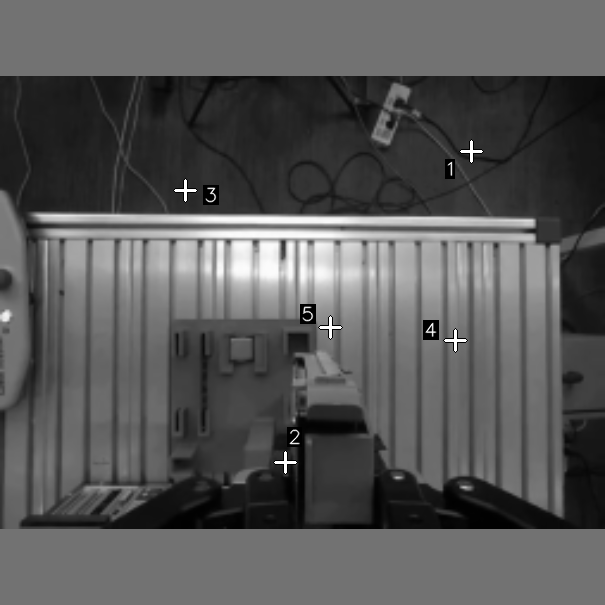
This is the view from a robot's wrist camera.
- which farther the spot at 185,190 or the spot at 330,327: The spot at 185,190.
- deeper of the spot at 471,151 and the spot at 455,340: The spot at 471,151.
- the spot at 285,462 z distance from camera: 131 millimeters.
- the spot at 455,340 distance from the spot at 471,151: 1175 millimeters.
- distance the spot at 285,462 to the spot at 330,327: 421 millimeters.
